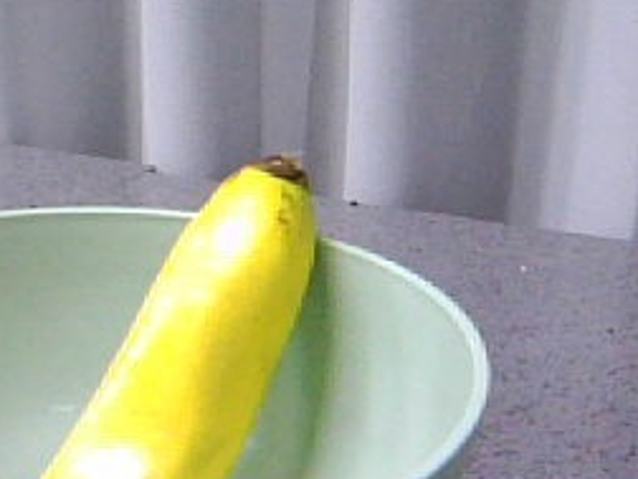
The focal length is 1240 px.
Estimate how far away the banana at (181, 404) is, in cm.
33.2
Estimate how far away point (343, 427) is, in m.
0.352
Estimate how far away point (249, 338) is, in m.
0.330
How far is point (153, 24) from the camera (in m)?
0.727
